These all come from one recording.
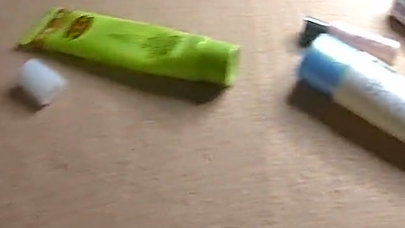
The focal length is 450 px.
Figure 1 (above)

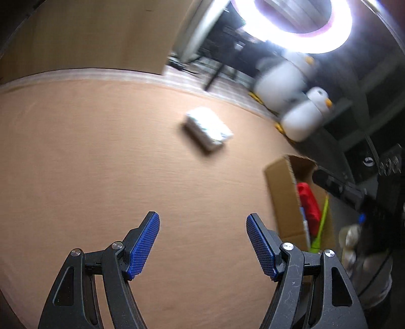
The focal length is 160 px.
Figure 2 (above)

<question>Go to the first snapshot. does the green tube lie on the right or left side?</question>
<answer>Left.</answer>
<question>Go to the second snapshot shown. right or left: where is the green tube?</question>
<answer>Right.</answer>
